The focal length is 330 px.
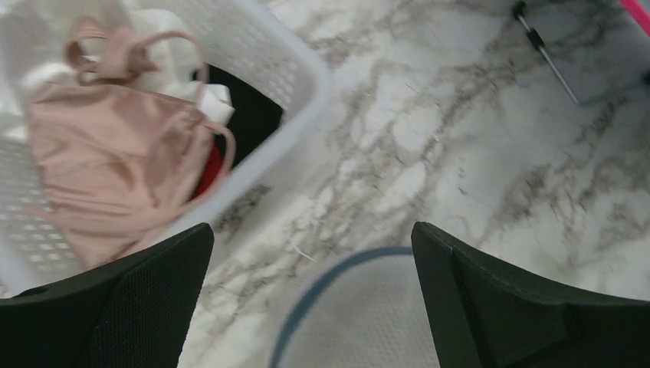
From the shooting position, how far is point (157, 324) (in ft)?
0.328

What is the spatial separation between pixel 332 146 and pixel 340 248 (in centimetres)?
10.8

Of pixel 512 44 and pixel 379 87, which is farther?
pixel 512 44

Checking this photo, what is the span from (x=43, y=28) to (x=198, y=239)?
0.705ft

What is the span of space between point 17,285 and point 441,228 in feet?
1.110

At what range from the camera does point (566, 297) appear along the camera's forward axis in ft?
0.215

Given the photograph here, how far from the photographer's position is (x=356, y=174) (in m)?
0.351

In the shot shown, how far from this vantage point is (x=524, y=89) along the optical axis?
0.392 meters

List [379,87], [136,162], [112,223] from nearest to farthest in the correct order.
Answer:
[112,223]
[136,162]
[379,87]

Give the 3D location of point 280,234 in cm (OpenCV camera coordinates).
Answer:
(-4.7, 4.6, 32.8)

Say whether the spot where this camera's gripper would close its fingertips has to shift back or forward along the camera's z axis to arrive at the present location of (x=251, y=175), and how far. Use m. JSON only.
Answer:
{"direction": "forward", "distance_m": 0.087}

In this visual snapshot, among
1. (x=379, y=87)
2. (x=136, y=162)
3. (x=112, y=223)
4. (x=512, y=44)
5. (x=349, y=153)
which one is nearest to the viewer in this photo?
(x=112, y=223)

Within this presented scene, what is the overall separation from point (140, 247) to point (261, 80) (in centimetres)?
19.2

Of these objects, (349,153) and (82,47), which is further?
(349,153)

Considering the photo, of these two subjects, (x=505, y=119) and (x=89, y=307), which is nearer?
(x=89, y=307)

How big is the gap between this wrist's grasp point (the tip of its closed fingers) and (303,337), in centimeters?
8.1

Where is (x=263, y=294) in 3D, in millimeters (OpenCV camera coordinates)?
(-61, 99, 312)

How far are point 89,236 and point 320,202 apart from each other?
19.5 cm

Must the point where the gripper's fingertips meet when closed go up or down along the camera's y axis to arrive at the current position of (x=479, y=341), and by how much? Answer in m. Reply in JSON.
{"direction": "down", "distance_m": 0.022}

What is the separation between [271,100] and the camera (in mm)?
333

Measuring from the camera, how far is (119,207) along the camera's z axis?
0.245m

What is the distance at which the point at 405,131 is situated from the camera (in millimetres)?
368

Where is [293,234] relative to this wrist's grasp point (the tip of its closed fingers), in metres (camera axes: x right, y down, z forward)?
(-0.027, 0.028, 0.180)

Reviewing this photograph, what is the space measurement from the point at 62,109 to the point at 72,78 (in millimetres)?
24

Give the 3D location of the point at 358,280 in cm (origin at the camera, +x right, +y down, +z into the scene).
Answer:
(1.9, 5.9, 21.1)

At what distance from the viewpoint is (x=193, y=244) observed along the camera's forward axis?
0.419 feet

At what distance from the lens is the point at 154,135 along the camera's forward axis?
247mm
